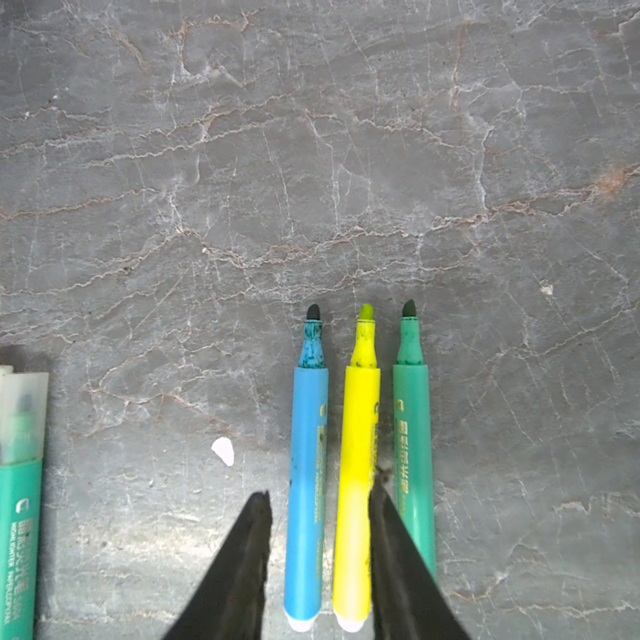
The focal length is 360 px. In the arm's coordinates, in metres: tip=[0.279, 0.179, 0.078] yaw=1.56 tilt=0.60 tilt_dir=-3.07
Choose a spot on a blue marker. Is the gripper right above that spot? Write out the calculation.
Blue marker: pixel (308, 471)
Going straight down, the gripper lands at: (318, 458)
Gap right in the image ≈ -0.004 m
Gap up in the image ≈ -0.004 m
Image right, in the arm's axes = (cos(yaw), sin(yaw)) = (cos(1.56), sin(1.56)) = (0.011, 1.000)
Image up, in the arm's axes = (-sin(yaw), cos(yaw)) = (-1.000, 0.011)
Move = gap right * image right + gap up * image up = -0.004 * (0.011, 1.000) + (-0.004) * (-1.000, 0.011) = (0.004, -0.004) m
Target = tip + move = (0.279, 0.179) + (0.004, -0.004) = (0.283, 0.175) m
Distance to move = sqrt(0.004^2 + (-0.004)^2) = 0.006 m
Lined up (within 0.02 m)? 0.006 < 0.02, so yes
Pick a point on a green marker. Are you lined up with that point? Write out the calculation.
Green marker: pixel (413, 422)
Going straight down, the gripper lands at: (318, 458)
Gap right in the image ≈ 0.040 m
Gap up in the image ≈ 0.013 m
Image right, in the arm's axes = (cos(yaw), sin(yaw)) = (cos(1.56), sin(1.56)) = (0.011, 1.000)
Image up, in the arm's axes = (-sin(yaw), cos(yaw)) = (-1.000, 0.011)
Move = gap right * image right + gap up * image up = 0.040 * (0.011, 1.000) + 0.013 * (-1.000, 0.011) = (-0.013, 0.040) m
Target = tip + move = (0.279, 0.179) + (-0.013, 0.040) = (0.266, 0.219) m
Distance to move = sqrt((-0.013)^2 + 0.040^2) = 0.042 m
Lined up (within 0.02 m)? 0.042 >= 0.02, so no
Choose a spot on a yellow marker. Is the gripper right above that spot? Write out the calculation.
Yellow marker: pixel (356, 471)
Going straight down, the gripper lands at: (318, 458)
Gap right in the image ≈ 0.016 m
Gap up in the image ≈ -0.005 m
Image right, in the arm's axes = (cos(yaw), sin(yaw)) = (cos(1.56), sin(1.56)) = (0.011, 1.000)
Image up, in the arm's axes = (-sin(yaw), cos(yaw)) = (-1.000, 0.011)
Move = gap right * image right + gap up * image up = 0.016 * (0.011, 1.000) + (-0.005) * (-1.000, 0.011) = (0.005, 0.016) m
Target = tip + move = (0.279, 0.179) + (0.005, 0.016) = (0.284, 0.195) m
Distance to move = sqrt(0.005^2 + 0.016^2) = 0.017 m
Lined up (within 0.02 m)? 0.017 < 0.02, so yes
